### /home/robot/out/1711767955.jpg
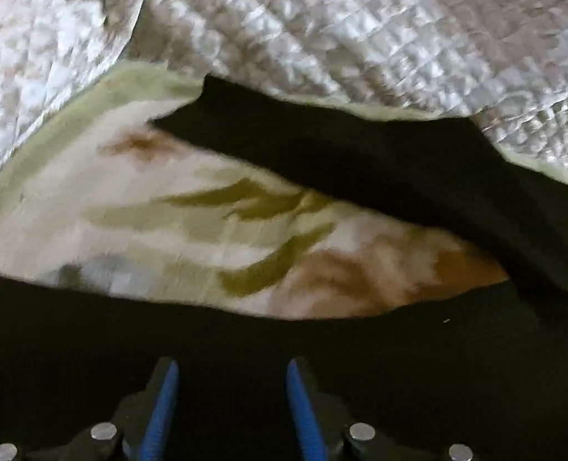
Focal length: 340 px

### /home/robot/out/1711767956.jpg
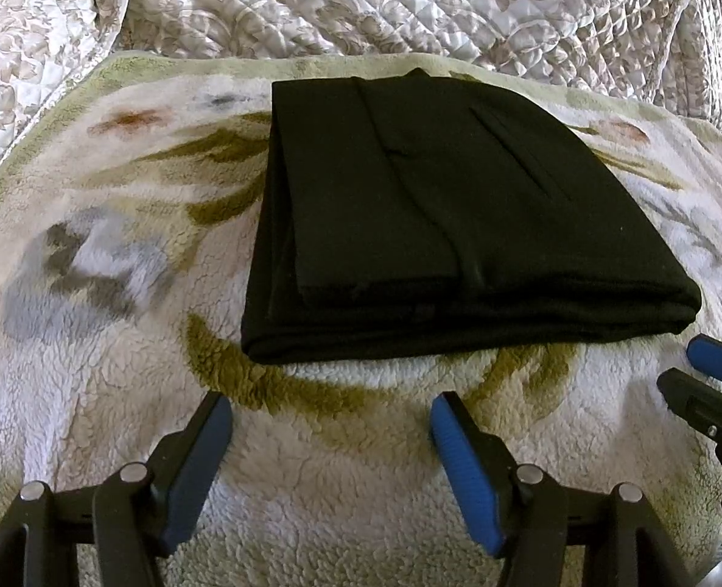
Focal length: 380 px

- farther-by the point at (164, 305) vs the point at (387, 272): 26 mm
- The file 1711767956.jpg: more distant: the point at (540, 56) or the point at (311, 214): the point at (540, 56)
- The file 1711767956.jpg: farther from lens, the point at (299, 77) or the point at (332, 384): the point at (299, 77)
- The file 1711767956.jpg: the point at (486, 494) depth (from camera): 69 mm
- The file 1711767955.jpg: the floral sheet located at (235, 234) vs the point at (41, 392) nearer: the point at (41, 392)
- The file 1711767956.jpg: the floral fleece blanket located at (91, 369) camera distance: 109 mm
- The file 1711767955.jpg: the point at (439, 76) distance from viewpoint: 378 mm
